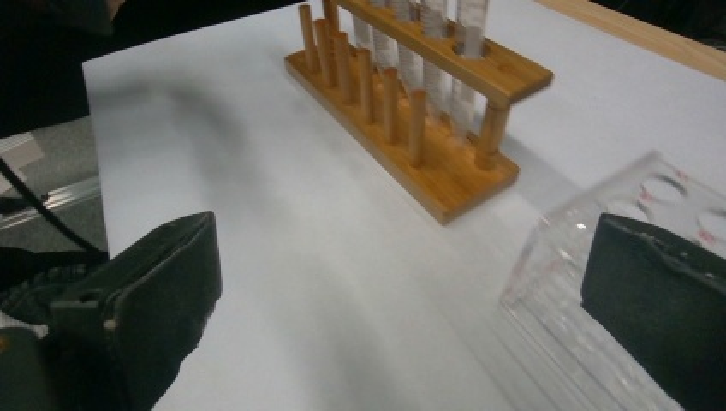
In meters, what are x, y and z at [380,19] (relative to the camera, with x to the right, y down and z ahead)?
(0.013, -0.126, 0.253)

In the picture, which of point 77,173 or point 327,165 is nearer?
point 327,165

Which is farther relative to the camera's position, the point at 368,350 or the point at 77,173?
the point at 77,173

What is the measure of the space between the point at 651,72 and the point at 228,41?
43.6 centimetres

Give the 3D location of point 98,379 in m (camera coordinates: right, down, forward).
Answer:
(-0.040, 0.026, 0.056)

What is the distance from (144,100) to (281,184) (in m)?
0.193

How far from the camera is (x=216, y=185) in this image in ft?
0.909

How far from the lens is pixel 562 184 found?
261mm

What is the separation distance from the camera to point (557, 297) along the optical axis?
201mm

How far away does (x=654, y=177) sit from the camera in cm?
16.0

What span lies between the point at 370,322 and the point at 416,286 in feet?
0.113

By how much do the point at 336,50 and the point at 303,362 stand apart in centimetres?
21.2

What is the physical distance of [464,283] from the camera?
0.216 m

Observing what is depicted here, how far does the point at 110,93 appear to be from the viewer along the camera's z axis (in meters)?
0.369

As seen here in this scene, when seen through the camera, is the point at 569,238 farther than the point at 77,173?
No

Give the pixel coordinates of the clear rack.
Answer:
[559,252]

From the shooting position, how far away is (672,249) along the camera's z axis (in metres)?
0.070

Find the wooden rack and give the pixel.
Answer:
(410, 129)

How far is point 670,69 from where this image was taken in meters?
0.341
